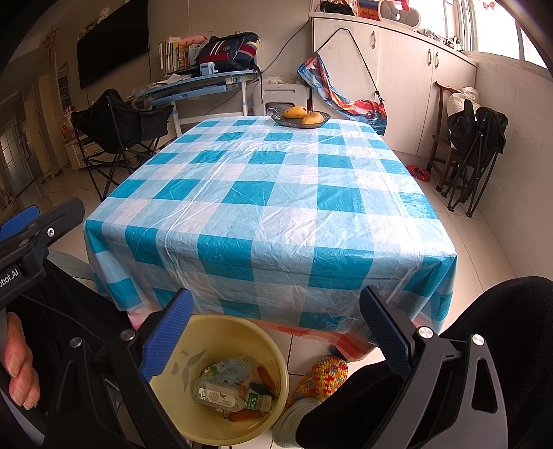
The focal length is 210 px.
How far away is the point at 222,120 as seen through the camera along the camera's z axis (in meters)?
0.52

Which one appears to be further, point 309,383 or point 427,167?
point 427,167

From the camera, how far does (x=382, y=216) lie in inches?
8.11

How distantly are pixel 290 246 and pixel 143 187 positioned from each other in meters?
0.25

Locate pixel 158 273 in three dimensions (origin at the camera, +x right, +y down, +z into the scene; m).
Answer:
(-0.149, 0.052, 0.235)

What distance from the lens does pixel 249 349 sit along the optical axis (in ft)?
1.21

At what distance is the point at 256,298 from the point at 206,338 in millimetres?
190

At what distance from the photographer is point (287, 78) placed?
1.15 metres

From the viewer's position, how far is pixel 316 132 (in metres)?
0.42

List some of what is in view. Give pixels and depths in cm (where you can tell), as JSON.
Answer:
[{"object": "fruit dish", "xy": [301, 119]}, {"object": "yellow basin", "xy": [221, 380], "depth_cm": 36.9}]

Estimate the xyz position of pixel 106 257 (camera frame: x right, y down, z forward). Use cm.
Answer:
(-25.6, 3.8, 24.3)

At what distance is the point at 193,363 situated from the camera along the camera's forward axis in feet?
1.14

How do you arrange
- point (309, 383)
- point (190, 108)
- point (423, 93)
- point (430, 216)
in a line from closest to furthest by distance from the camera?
point (430, 216) → point (309, 383) → point (423, 93) → point (190, 108)

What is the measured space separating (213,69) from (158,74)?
35.42 inches

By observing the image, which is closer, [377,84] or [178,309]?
[178,309]

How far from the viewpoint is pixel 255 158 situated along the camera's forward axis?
0.33 meters

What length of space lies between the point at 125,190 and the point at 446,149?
144.0cm

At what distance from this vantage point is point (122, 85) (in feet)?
4.12
